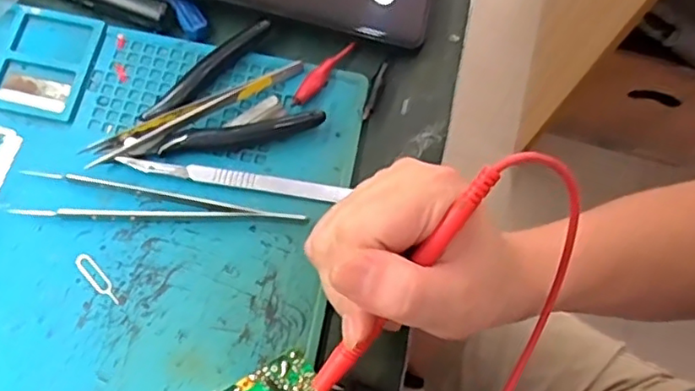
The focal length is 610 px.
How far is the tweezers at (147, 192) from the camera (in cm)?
31.9
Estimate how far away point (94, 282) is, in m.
0.308
